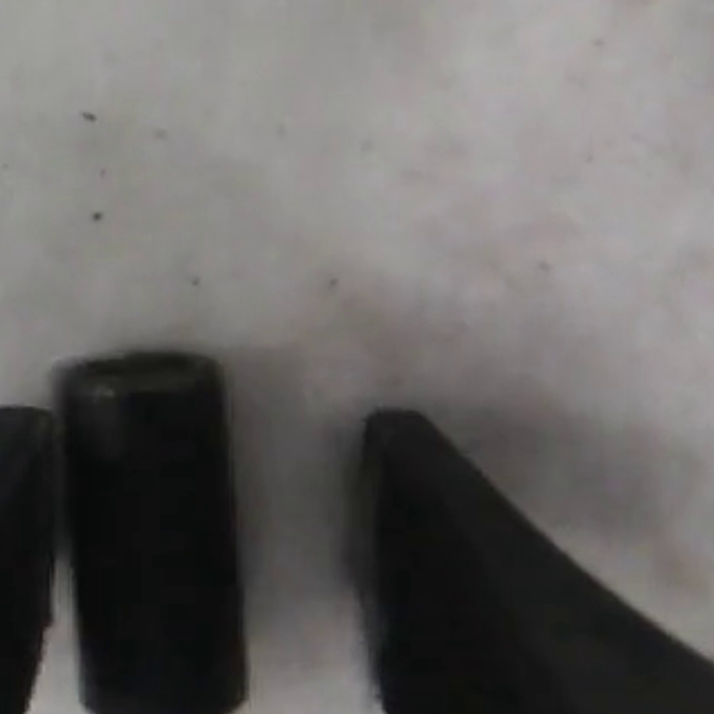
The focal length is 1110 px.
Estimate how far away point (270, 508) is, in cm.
13.0
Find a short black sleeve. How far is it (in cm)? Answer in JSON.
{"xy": [144, 537], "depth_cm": 11.4}
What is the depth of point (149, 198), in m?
0.130
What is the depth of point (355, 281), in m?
0.128
